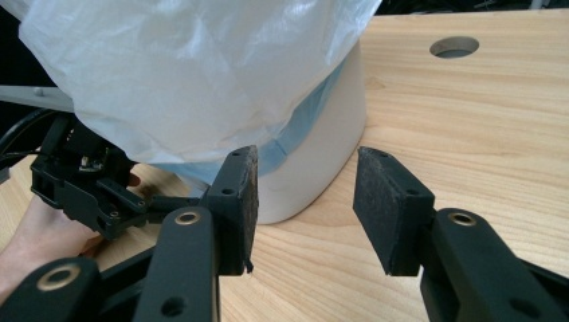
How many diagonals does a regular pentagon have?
A regular pentagon has five diagonals.
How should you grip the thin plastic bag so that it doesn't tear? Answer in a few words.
Pinch it gently, without yanking.
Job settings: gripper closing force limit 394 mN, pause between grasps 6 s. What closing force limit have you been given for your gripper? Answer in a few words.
394 mN
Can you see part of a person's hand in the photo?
Yes, part of a hand is visible at the lower left.
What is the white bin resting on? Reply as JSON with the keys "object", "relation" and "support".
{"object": "white bin", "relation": "on", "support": "wooden table"}
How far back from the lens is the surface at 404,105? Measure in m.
about 0.29 metres
